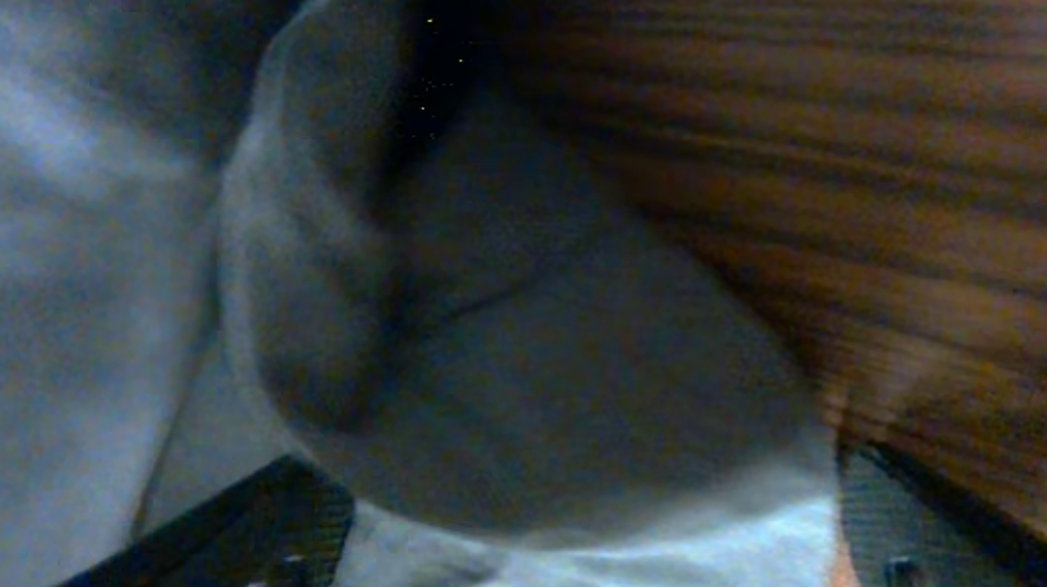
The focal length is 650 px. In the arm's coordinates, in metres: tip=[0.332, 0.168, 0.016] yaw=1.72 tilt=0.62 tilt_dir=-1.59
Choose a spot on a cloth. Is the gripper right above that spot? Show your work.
Cloth: pixel (500, 343)
Going straight down, the gripper lands at: (591, 478)
Offset right in the picture ≈ -0.018 m
Offset up in the picture ≈ 0.016 m
Picture right, in the arm's axes = (cos(yaw), sin(yaw)) = (cos(1.72), sin(1.72)) = (-0.149, 0.989)
Picture up, in the arm's axes = (-sin(yaw), cos(yaw)) = (-0.989, -0.149)
Move = offset right * picture right + offset up * picture up = -0.018 * (-0.149, 0.989) + 0.016 * (-0.989, -0.149) = (-0.013, -0.020) m
Target = tip + move = (0.332, 0.168) + (-0.013, -0.020) = (0.319, 0.148) m
Length of the move = sqrt((-0.013)^2 + (-0.020)^2) = 0.024 m
Lined up (within 0.02 m)? 0.024 >= 0.02, so no
